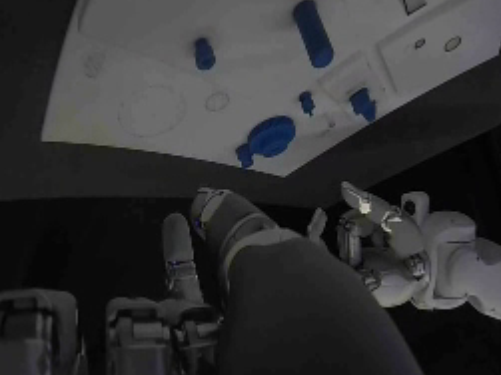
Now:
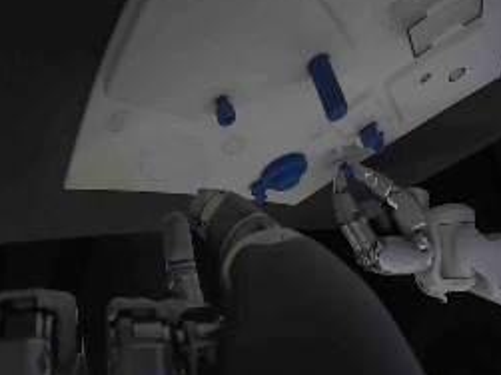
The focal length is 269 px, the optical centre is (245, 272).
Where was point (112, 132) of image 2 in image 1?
[89, 78]
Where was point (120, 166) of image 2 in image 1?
[98, 118]
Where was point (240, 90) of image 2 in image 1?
[220, 33]
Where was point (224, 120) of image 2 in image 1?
[203, 63]
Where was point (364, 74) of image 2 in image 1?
[354, 32]
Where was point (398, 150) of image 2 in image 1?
[391, 125]
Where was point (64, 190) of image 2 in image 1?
[42, 143]
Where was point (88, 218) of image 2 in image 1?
[68, 176]
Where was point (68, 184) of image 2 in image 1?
[45, 136]
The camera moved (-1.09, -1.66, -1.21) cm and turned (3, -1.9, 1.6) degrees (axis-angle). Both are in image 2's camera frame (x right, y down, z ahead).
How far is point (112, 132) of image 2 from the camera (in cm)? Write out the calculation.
In image 1: (89, 78)
Lens distortion: too large to triangulate
Depth ≈ 17.6 cm
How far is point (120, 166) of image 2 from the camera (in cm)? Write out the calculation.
In image 1: (98, 118)
Lens distortion: too large to triangulate
Depth ≈ 21.7 cm
